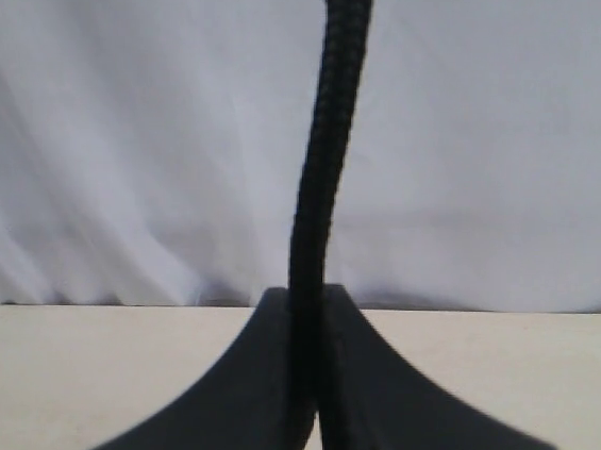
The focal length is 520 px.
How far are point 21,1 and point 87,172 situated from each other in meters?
0.165

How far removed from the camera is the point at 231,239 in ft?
1.776

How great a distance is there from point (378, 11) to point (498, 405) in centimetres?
33.0

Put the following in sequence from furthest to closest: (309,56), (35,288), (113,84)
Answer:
(35,288), (113,84), (309,56)

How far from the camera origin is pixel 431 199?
0.462 metres

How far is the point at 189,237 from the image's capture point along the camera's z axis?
553 mm

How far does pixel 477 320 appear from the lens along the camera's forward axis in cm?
52.0

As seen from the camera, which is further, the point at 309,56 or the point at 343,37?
the point at 309,56

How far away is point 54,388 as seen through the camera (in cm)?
55.7

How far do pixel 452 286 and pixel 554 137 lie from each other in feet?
0.602

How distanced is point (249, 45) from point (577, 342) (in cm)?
38.3

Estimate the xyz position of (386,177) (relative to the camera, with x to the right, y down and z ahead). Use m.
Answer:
(0.074, -0.042, 0.455)

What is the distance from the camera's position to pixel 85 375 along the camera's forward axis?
1.850 feet

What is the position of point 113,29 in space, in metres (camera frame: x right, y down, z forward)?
(-0.146, -0.153, 0.401)

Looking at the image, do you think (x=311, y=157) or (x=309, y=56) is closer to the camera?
(x=311, y=157)

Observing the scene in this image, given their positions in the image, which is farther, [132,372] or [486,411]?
[132,372]

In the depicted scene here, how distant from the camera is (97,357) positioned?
57.8 cm

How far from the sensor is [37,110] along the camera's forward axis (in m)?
0.465

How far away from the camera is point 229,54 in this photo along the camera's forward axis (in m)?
0.399

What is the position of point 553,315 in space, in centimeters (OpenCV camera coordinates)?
(23.8, 8.5, 50.9)

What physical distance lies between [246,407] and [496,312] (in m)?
0.501

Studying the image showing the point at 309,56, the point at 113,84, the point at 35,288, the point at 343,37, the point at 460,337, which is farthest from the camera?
the point at 35,288
